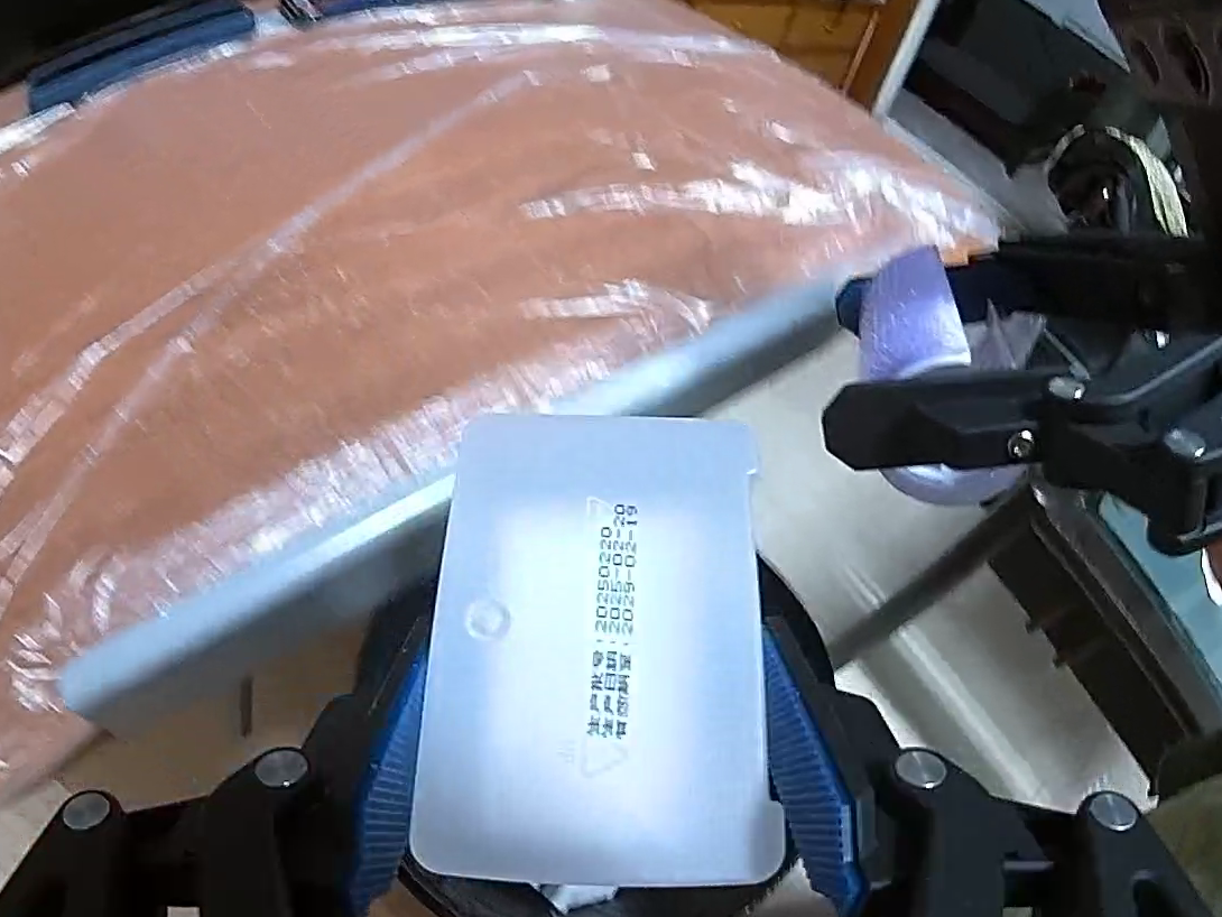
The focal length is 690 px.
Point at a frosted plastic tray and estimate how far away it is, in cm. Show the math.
Position in the image: (593, 640)
Endpoints: (429, 652), (764, 659)
Size in pixels = √((764 - 429)² + (659 - 652)²) = 335 px
Physical size ≈ 5.1 cm
Distance from the camera = focal length · physical size / size in pixels = 690 · 5.1 / 335 = 10.5 cm
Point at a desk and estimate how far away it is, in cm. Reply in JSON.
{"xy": [425, 517], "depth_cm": 16.8}
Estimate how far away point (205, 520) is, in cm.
17.1
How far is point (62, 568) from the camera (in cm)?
15.2
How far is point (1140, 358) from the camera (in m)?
0.100
